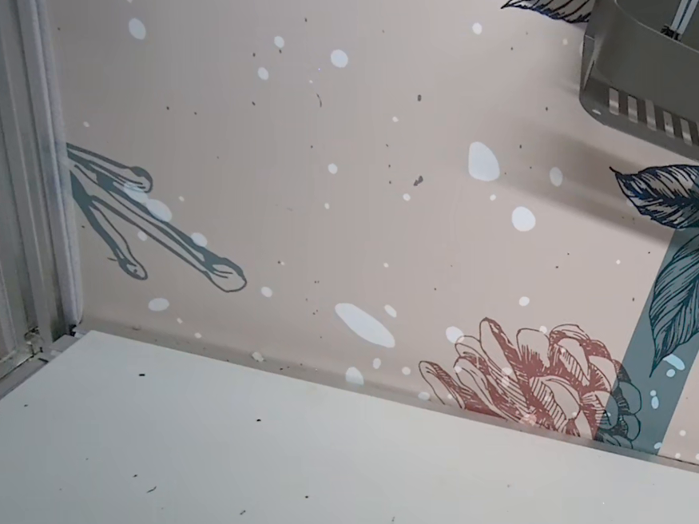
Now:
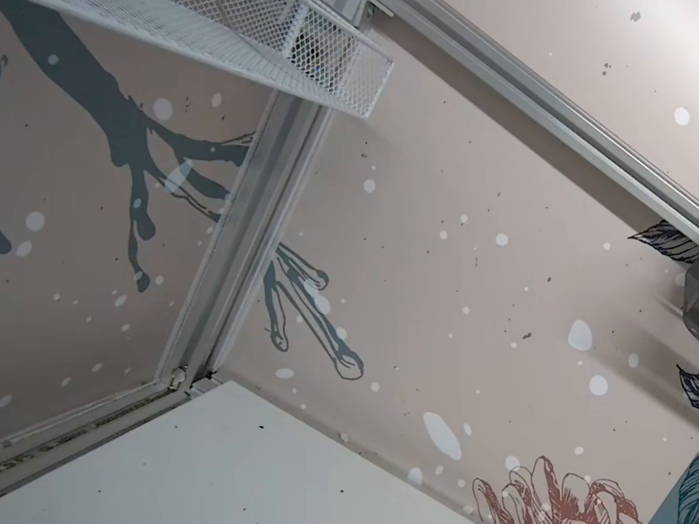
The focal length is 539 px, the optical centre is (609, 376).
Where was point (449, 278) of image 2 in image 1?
[295, 131]
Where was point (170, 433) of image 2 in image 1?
[19, 414]
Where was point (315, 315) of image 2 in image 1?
[158, 226]
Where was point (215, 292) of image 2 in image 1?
[17, 231]
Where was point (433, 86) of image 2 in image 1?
out of view
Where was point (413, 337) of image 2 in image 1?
[284, 220]
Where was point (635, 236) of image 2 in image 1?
[510, 1]
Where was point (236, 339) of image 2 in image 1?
[82, 280]
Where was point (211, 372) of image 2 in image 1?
[72, 326]
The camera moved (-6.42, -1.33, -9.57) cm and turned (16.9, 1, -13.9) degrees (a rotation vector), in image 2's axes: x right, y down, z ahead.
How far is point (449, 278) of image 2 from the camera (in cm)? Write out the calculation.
Same point in image 1: (295, 131)
Lens distortion: small, but non-square pixels can throw off triangulation
Depth by eye ≈ 61.1 cm
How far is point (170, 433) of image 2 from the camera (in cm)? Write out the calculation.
Same point in image 1: (19, 414)
Lens distortion: small
Corrected for the turn = (19, 414) rotated by (-16.9, -1, 13.9) degrees = (-29, 426)
Shift in x = -29 - 170 = -199 px
Pixels from centre = -29 - 609 = -638 px
Depth = (focal length · move right - pixels from centre · move ahead) / shift = (539 · (-6.42) - (-638) · (-9.57)) / (-199) = (-3460.38 - 6105.66) / (-199) = -9566.04 / (-199) = 48.1 cm
